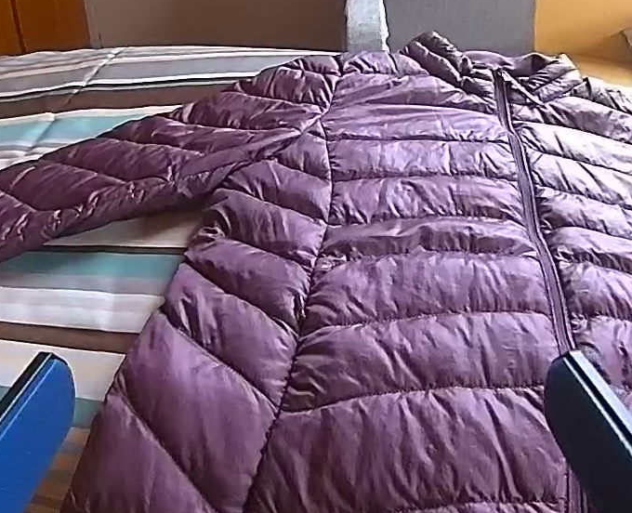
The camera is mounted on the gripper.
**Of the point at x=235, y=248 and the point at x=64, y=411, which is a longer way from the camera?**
point at x=235, y=248

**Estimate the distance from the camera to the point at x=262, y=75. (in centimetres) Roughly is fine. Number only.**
51

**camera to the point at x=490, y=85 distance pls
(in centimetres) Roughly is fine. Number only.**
52

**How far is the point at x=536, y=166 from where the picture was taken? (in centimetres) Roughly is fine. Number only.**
43

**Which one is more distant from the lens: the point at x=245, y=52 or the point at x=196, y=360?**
point at x=245, y=52

